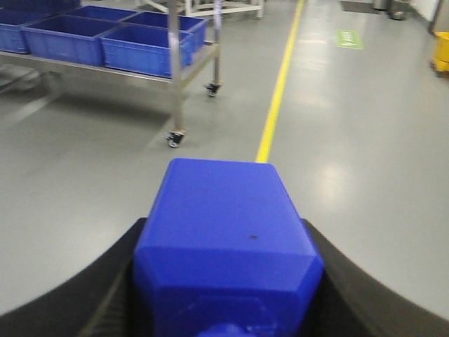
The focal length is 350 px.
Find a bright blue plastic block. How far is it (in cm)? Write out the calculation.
Pixel: (226, 255)
Endpoints: (137, 247), (314, 247)
Apparent size = 314 - 137 = 177 px
True size: about 4.5 cm
Depth = focal length * true size / apparent size = 350 * 4.5 / 177 = 8.9 cm
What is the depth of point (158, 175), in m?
1.748
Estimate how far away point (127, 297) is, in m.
0.083
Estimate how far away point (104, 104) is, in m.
2.344
